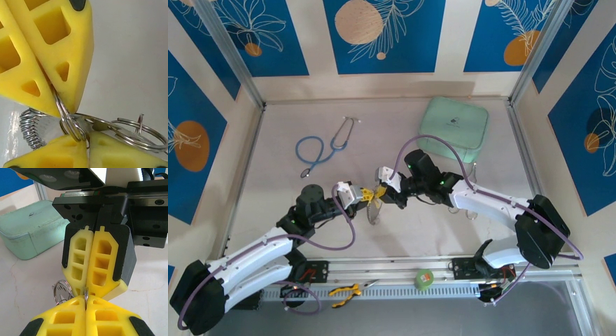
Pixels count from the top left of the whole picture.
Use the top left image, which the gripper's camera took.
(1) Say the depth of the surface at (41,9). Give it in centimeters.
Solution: approximately 7.3 cm
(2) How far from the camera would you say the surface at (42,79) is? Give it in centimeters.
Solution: approximately 7.4 cm
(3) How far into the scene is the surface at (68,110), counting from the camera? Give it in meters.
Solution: approximately 0.078 m
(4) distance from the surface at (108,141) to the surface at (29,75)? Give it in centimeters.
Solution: approximately 3.8 cm
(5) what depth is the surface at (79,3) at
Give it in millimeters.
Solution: approximately 73 mm
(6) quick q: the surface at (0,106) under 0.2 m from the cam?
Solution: nope
